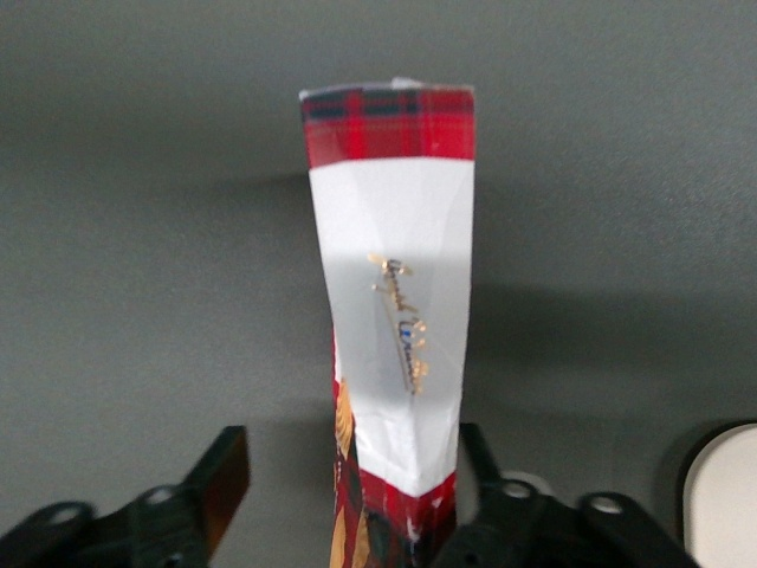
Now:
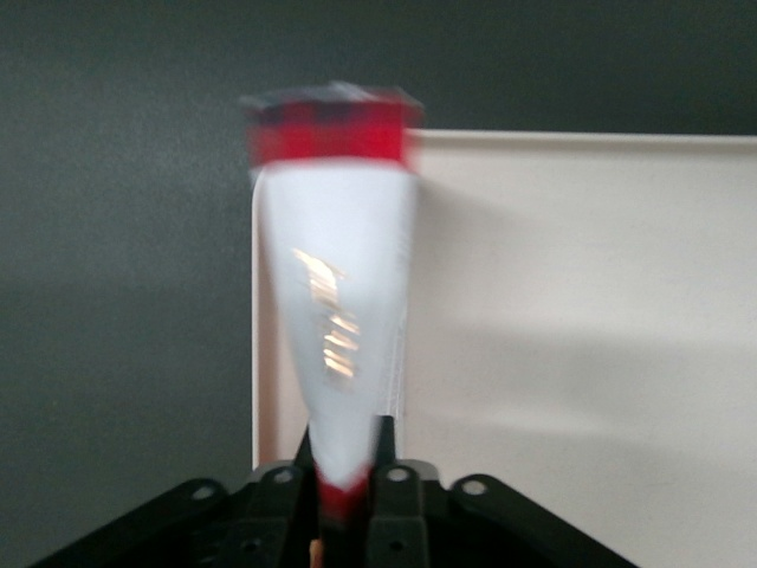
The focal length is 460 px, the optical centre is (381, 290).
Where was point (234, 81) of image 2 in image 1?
[638, 367]
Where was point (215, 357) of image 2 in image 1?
out of view
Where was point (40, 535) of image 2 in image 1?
out of view
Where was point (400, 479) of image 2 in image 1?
on the gripper
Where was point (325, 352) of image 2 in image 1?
moved
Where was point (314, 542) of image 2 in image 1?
on the gripper
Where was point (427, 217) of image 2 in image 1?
out of view
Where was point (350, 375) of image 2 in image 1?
moved
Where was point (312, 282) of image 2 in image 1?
moved
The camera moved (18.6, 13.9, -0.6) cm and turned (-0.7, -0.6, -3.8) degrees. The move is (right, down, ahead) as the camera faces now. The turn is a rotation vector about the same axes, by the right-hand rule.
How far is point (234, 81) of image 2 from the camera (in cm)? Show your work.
Same point in image 1: (638, 367)
Lens distortion: small
Without the rotation = (638, 367) rotated by (0.7, 0.6, 3.8) degrees = (638, 379)
Shift in x = 638 - 234 = 404 px
Pixels from centre = 638 - 381 = 257 px
Depth = (focal length * move right - pixels from centre * move ahead) / shift = (460 * 18.6 - 257 * (-0.6)) / 404 = (8556 - (-154.2)) / 404 = 8710.2 / 404 = 21.6 cm
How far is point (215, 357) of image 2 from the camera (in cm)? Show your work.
Same point in image 1: out of view, so can't triangulate
Estimated depth: about 22.0 cm
